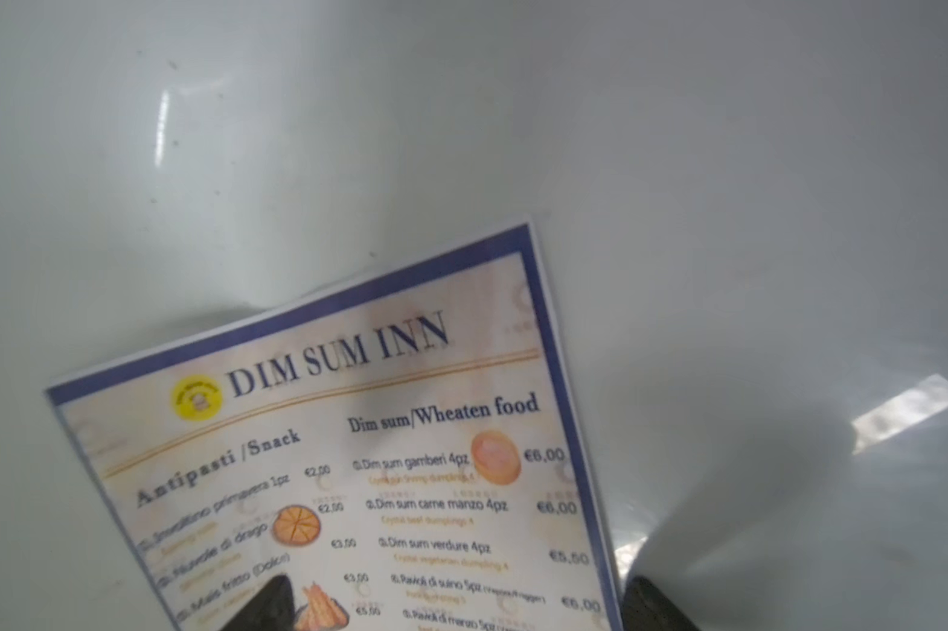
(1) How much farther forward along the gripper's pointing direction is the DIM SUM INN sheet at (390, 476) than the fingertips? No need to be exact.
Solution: 1 inch ahead.
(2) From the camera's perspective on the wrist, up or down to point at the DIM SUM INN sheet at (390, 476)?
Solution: Shift up.
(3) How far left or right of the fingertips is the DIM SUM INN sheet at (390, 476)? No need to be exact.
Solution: Estimate: 1 inch left.
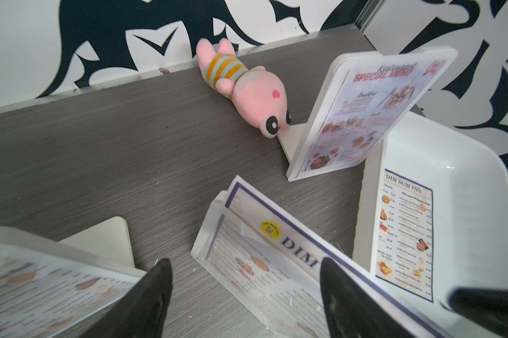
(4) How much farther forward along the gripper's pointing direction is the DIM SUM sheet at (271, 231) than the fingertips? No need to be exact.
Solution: 1 inch ahead.
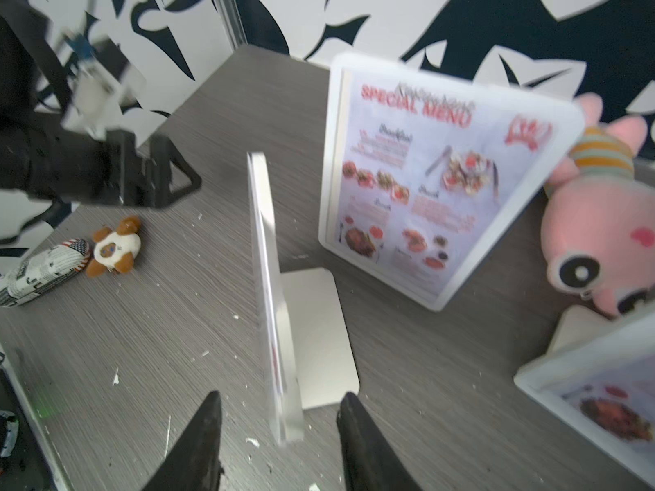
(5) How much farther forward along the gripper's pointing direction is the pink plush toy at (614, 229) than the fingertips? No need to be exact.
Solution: 7 inches ahead.
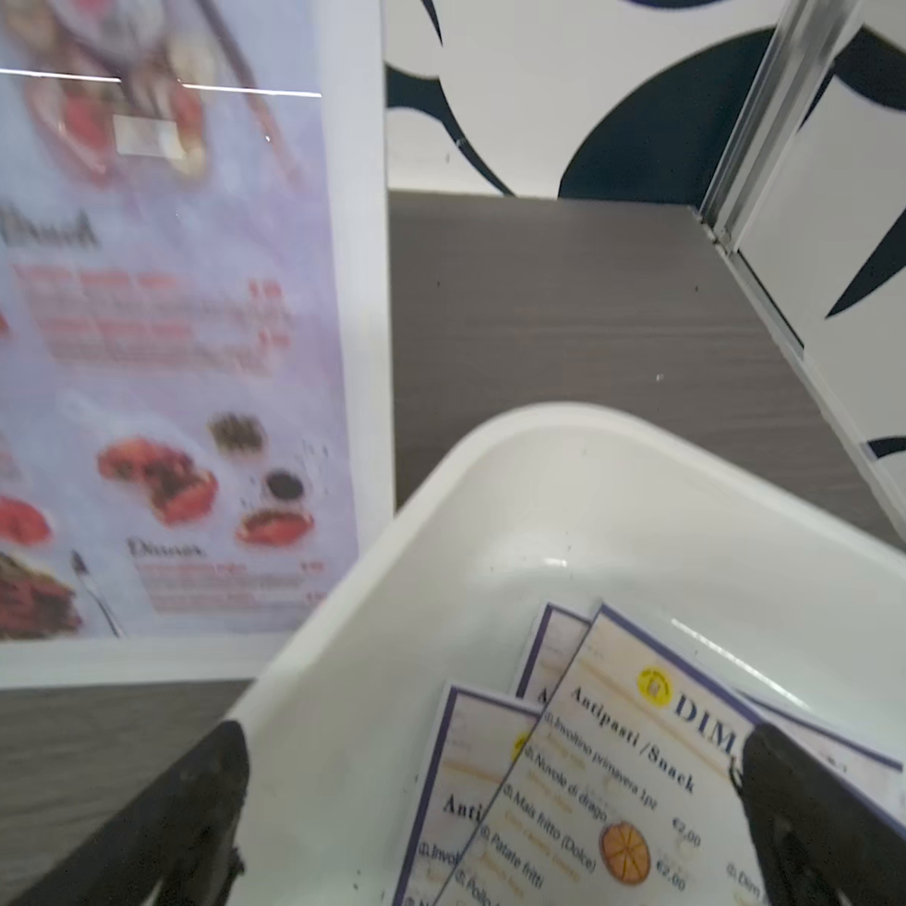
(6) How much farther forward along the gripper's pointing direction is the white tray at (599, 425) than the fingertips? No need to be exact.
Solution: 3 inches ahead.
